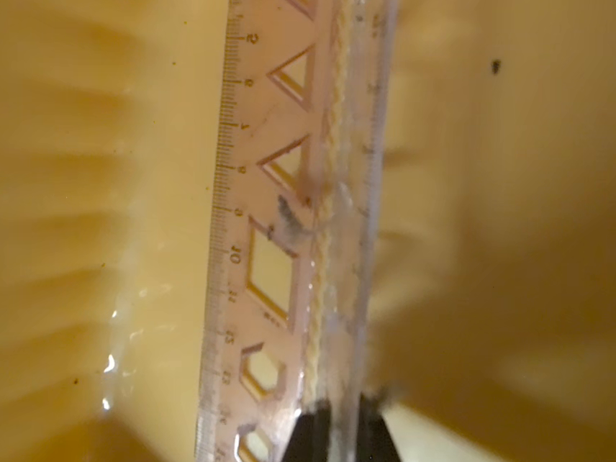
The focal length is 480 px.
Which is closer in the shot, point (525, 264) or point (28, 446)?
point (525, 264)

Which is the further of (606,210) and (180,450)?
(180,450)

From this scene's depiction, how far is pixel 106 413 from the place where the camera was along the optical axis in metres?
0.15

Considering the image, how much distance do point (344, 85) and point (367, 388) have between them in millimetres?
61

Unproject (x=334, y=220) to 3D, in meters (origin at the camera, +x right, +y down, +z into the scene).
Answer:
(0.006, -0.003, 0.107)

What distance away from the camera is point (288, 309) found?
0.12 m

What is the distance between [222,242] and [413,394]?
54 millimetres

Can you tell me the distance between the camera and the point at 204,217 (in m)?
0.12

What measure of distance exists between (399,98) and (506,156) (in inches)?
0.92

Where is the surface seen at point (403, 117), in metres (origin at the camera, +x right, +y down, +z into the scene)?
(0.020, -0.022, 0.096)

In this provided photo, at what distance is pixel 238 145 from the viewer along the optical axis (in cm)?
11.4

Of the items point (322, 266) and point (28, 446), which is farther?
point (28, 446)

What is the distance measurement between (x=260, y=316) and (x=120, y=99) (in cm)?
6.3

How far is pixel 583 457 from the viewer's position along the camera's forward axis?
0.302 feet

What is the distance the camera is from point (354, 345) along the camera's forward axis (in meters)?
0.11

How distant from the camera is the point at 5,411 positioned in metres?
0.13

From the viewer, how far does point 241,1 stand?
109mm

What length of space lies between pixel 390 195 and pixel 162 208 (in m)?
0.06

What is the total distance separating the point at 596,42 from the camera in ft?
0.26

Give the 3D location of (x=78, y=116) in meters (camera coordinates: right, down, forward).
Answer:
(-0.056, -0.026, 0.118)

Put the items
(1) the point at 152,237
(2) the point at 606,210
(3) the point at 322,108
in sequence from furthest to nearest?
(1) the point at 152,237 → (3) the point at 322,108 → (2) the point at 606,210

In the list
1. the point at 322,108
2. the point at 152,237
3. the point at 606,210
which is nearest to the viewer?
the point at 606,210
